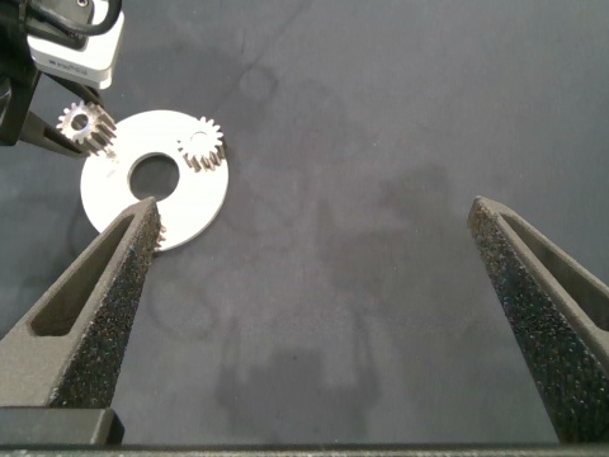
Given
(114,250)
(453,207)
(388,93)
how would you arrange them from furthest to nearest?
(388,93) → (453,207) → (114,250)

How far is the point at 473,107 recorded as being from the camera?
40.3 cm

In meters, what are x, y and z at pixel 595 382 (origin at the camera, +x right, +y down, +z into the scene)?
(0.052, 0.027, 0.077)

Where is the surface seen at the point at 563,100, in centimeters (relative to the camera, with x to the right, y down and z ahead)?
(24.4, -12.1, 40.5)

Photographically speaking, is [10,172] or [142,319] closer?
[142,319]

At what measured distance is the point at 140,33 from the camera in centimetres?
42.4

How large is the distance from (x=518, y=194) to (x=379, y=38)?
0.665 feet

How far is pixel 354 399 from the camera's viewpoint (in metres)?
0.334

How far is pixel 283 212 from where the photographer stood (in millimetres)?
374

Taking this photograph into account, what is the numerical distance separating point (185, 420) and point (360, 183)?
252 mm

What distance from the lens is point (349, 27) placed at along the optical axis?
426 millimetres

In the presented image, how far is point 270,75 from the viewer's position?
0.411 metres

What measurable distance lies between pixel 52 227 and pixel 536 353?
0.397m

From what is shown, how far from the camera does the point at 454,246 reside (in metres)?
0.367

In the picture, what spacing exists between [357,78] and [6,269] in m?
0.378

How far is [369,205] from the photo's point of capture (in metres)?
0.376

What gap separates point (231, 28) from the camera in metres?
0.425

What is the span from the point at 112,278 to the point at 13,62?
8.51 inches

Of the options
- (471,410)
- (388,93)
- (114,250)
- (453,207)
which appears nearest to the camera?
(114,250)

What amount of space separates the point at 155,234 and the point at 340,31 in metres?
0.374

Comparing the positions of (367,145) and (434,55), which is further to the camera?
(434,55)

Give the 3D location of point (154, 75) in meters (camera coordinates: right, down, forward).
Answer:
(-0.154, -0.156, 0.410)
